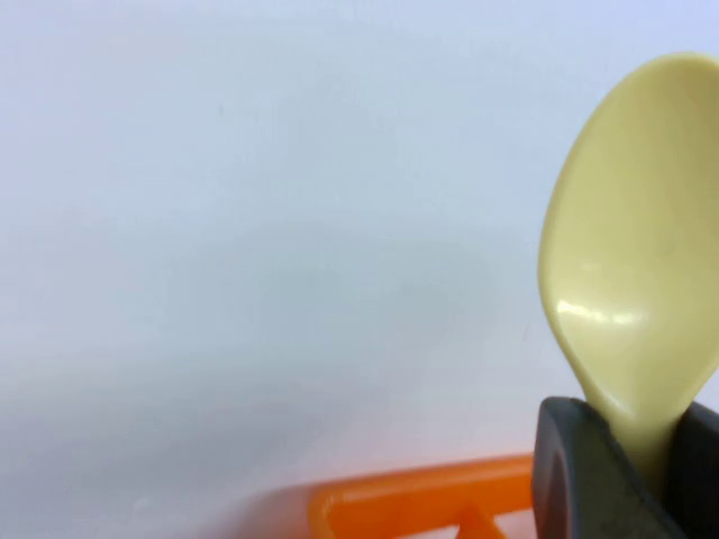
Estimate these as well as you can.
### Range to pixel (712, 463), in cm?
9.3 cm.

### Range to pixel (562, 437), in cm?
9.6 cm.

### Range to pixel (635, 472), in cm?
8.7 cm.

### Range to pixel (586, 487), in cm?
8.3 cm.

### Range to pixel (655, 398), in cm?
10.8 cm.

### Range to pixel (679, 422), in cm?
10.3 cm.

